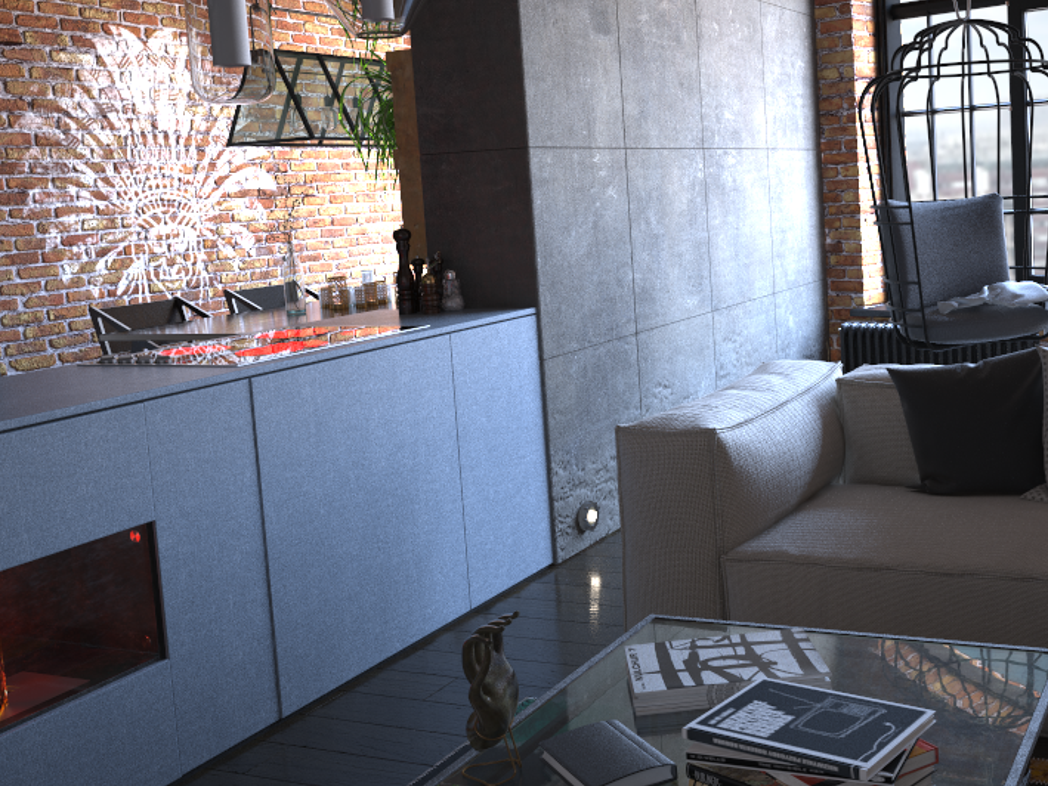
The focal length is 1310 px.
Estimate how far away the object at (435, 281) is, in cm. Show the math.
Edges: (439, 251), (439, 312)
Actual size ≈ 19.8 cm
Apparent size = 312 − 251 = 61 px
Depth = focal length × actual size ÷ apparent size = 1310 × 19.8 ÷ 61 = 425.2 cm
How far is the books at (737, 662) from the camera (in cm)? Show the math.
Edges: (628, 688), (818, 651)
Actual size ≈ 31.1 cm
Apparent size = √((818 − 628)² + (688 − 651)²) = 194 px
Depth = focal length × actual size ÷ apparent size = 1310 × 31.1 ÷ 194 = 210.0 cm
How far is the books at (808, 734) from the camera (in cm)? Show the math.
Edges: (685, 735), (933, 712)
Actual size ≈ 32.3 cm
Apparent size = √((933 − 685)² + (735 − 712)²) = 249 px
Depth = focal length × actual size ÷ apparent size = 1310 × 32.3 ÷ 249 = 169.9 cm
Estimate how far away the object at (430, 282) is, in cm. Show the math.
Edges: (430, 257), (432, 313)
Actual size ≈ 17.7 cm
Apparent size = √((432 − 430)² + (313 − 257)²) = 56 px
Depth = focal length × actual size ÷ apparent size = 1310 × 17.7 ÷ 56 = 414.1 cm
